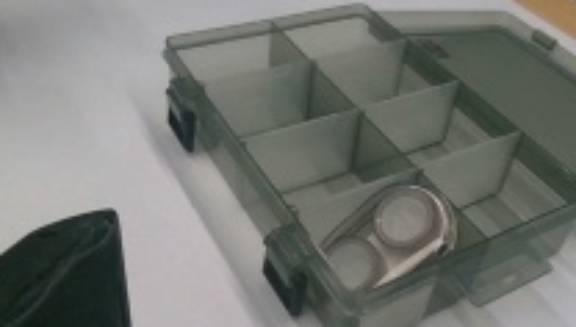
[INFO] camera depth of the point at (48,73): 14.9 inches
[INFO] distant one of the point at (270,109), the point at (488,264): the point at (270,109)
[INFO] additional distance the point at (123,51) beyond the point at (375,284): 7.2 inches
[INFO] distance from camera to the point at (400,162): 10.7 inches
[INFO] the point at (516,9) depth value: 19.1 inches
